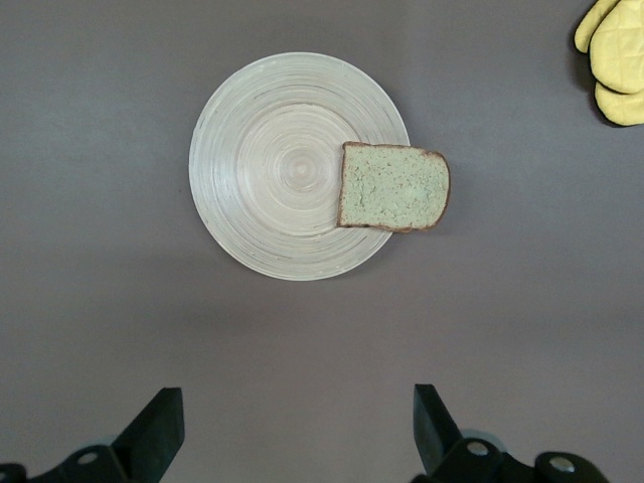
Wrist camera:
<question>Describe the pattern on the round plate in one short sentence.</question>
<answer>It has fine concentric rings running from the centre to the rim.</answer>
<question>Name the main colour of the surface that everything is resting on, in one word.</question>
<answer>Grey</answer>
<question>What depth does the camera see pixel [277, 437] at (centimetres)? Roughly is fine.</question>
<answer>about 61 cm</answer>
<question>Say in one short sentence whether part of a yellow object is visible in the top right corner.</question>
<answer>Yes, part of a yellow object is visible in the top right corner.</answer>
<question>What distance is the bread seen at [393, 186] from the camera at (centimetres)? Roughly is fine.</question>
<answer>about 50 cm</answer>
